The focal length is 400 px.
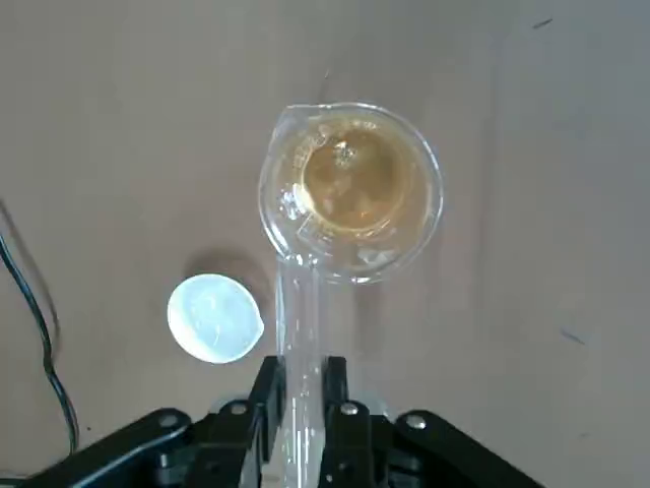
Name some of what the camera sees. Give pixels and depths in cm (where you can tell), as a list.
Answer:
- test tube (300, 325): 19.3 cm
- amber-filled beaker (350, 194)

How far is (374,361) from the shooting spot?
297 mm

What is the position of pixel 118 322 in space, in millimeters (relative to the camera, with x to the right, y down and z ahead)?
(-163, 57, 307)

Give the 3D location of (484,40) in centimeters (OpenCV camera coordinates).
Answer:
(9.3, -12.4, 23.1)

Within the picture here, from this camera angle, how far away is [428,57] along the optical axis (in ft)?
0.773

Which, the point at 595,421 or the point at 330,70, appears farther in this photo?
the point at 595,421

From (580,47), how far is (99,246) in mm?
342

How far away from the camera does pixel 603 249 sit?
25.9 centimetres

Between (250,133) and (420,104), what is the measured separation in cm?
11.0

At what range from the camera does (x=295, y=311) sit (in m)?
0.186

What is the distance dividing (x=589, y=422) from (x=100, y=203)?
1.304ft

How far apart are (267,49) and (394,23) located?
7.8 centimetres

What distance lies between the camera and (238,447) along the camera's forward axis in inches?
3.44

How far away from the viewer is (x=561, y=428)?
30.0 cm

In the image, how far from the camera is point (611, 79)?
0.759 ft

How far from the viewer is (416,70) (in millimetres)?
238

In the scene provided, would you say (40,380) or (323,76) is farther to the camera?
(40,380)

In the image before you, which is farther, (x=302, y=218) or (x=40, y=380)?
(x=40, y=380)
